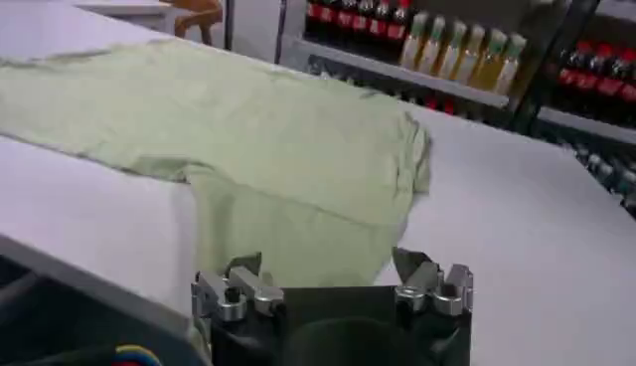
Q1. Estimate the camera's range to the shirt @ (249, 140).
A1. about 15.6 in

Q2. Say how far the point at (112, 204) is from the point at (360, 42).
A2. about 50.5 in

